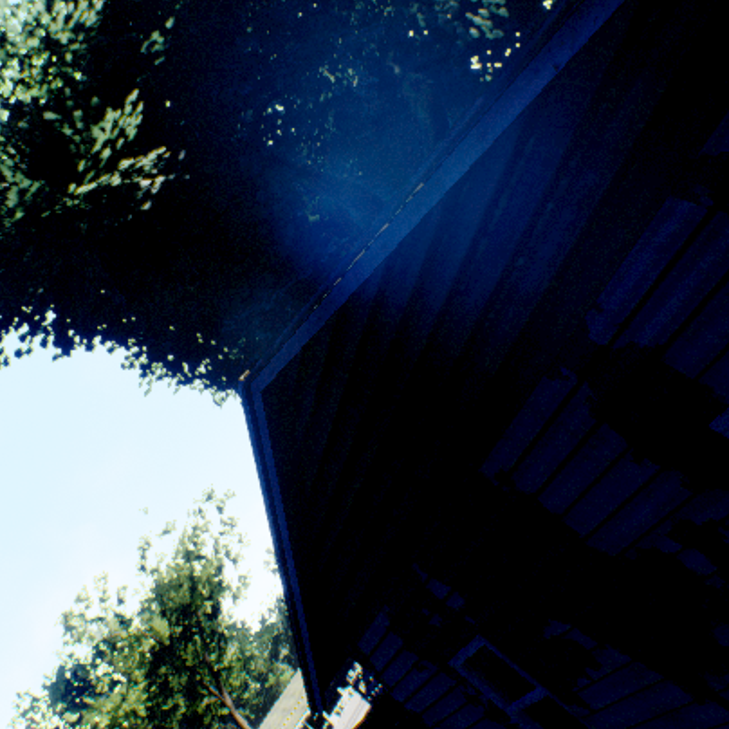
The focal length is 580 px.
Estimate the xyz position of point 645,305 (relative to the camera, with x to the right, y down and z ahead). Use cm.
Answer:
(167, -39, 368)

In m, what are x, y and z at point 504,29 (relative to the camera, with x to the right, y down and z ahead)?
(5.66, -13.61, 22.42)

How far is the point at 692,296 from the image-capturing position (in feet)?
11.5

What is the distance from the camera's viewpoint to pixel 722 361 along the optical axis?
144 inches

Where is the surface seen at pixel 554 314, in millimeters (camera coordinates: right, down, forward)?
(1262, -367, 4050)

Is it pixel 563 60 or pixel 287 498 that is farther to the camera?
pixel 287 498

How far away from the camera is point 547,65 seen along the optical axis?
2.65 m

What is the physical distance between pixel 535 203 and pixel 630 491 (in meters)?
2.28

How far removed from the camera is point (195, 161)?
16615 mm

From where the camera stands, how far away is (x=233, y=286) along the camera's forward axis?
20123mm

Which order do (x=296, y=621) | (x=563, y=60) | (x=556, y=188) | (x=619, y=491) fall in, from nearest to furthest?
(x=563, y=60), (x=556, y=188), (x=619, y=491), (x=296, y=621)

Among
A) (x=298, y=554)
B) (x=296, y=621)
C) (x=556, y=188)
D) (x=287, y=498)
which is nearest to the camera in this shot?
(x=556, y=188)

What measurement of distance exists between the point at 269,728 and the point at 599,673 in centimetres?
7917

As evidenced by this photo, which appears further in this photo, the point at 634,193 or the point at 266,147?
the point at 266,147

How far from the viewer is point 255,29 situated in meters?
15.0

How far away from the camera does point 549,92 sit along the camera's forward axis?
3.21 m

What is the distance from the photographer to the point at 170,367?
72.8 ft

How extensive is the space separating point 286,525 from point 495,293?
13.5 ft

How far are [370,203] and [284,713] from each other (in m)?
72.0

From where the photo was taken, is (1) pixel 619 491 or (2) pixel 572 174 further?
(1) pixel 619 491

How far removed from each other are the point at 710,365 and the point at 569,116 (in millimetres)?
1698

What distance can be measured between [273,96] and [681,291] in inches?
703

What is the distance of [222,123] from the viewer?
16509 millimetres
